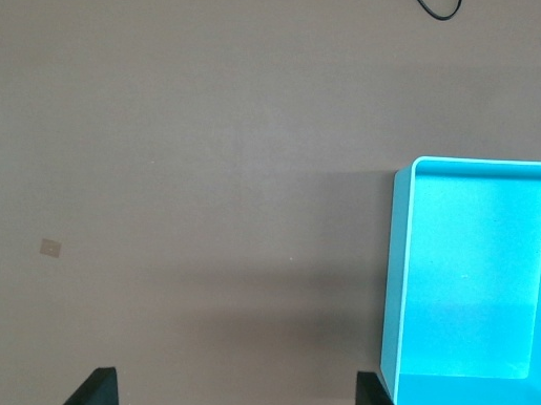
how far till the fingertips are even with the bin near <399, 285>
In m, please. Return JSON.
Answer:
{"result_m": 0.340}
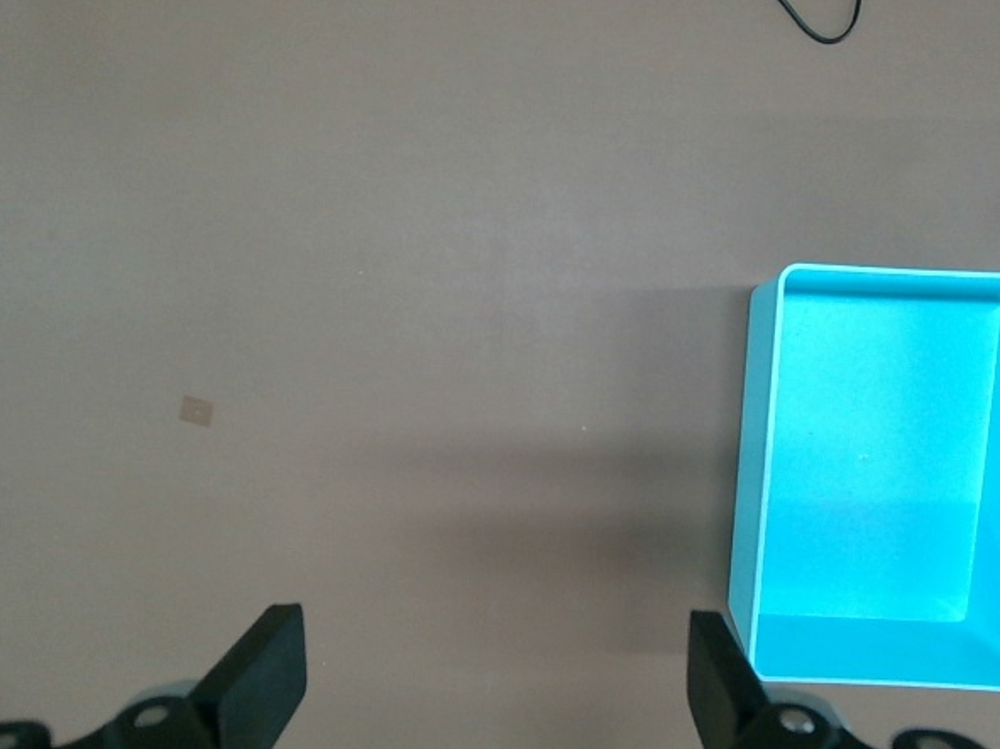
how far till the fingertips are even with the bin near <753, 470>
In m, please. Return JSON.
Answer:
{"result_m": 0.362}
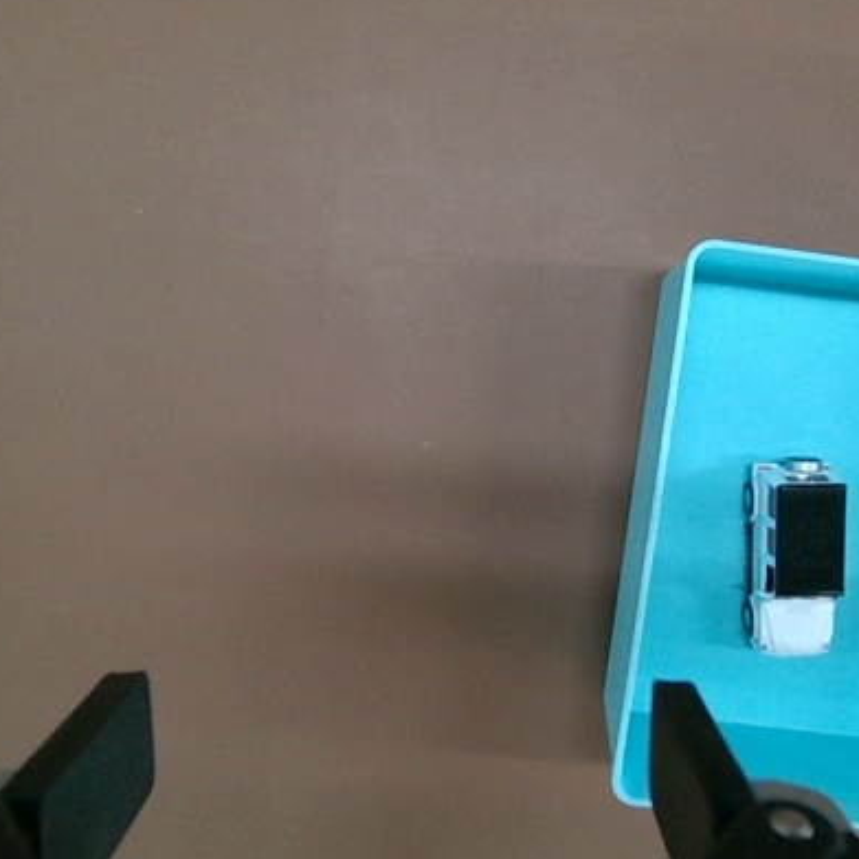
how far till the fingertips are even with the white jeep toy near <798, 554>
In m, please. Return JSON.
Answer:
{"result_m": 0.342}
